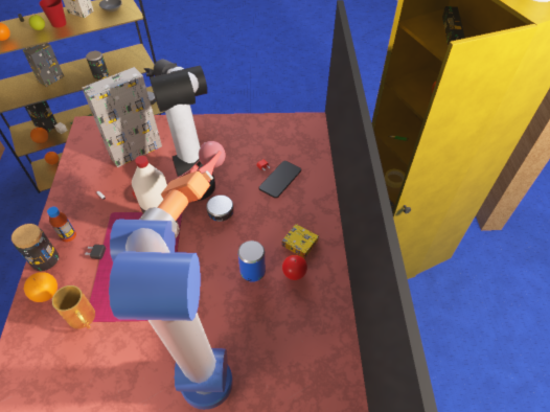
Q: Give the depth of the jar seen at [35, 247] relative to the camera. (in m) Format: JSON
A: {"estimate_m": 1.25}
Q: How much is the distance from the spot at [42, 274] to the can seen at [220, 208]? (in m) Format: JSON
A: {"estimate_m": 0.53}
Q: The can seen at [220, 208] or the spot at [128, 283], farther from camera? Format: JSON
A: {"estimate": "can seen at [220, 208]"}
Q: What is the depth value of the box seen at [300, 241]? (in m) Format: JSON
A: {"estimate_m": 1.37}
Q: Roughly how far is the spot at [36, 298] from the jar seen at [35, 247] in the actual scene? (in m) Format: JSON
A: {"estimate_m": 0.14}
Q: Find which of the spot at [9, 279] and the spot at [113, 136] lies farther from the camera. Format: JSON
A: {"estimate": "spot at [9, 279]"}
Q: How far apart, point to point, are the spot at [113, 136] and the box seen at [300, 241]? (in m) Format: JSON
A: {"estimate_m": 0.70}
